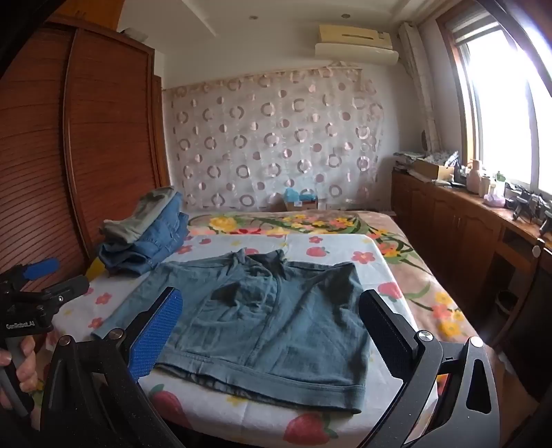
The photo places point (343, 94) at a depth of 174.3 centimetres.
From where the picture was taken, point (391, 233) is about 114.0 centimetres away.
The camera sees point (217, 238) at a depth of 59.0 centimetres.
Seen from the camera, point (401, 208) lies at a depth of 184.6 centimetres.
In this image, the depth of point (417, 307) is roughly 56.1 centimetres.
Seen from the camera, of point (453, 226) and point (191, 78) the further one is point (191, 78).
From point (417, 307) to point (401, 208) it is 159.5 centimetres.
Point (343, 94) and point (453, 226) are 158.6 centimetres apart.
